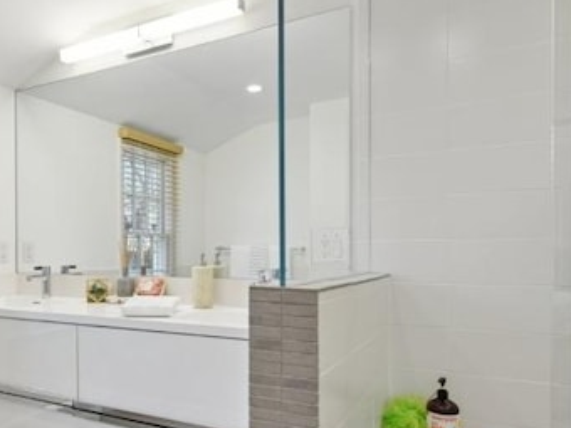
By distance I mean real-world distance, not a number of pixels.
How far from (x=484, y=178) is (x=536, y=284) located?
36 cm

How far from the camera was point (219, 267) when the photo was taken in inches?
80.6

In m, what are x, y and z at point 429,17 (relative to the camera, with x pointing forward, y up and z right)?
(1.76, 0.65, 0.46)

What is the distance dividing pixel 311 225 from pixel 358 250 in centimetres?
30

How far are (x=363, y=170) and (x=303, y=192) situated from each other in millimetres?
415

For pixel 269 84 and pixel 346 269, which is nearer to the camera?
pixel 346 269

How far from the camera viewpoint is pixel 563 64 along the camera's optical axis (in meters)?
1.63

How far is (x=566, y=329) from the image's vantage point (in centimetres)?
159

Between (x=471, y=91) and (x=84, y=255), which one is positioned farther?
(x=84, y=255)

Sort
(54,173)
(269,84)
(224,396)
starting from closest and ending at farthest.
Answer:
(224,396) → (269,84) → (54,173)

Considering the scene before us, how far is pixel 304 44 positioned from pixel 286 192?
2.10ft

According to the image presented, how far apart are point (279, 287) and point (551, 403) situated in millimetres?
1053

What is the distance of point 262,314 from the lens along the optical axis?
1.05 metres

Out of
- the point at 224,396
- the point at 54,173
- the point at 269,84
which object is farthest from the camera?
the point at 54,173

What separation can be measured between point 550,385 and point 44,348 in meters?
1.72

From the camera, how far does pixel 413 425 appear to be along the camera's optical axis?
1.51 meters

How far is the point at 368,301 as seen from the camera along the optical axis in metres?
1.46

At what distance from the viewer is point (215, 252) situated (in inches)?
80.7

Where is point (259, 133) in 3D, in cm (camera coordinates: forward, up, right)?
(199, 33, -12)

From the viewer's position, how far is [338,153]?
5.68ft

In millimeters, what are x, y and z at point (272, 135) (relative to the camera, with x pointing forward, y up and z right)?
(1965, 313, -66)

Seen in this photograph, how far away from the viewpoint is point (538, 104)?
64.6 inches
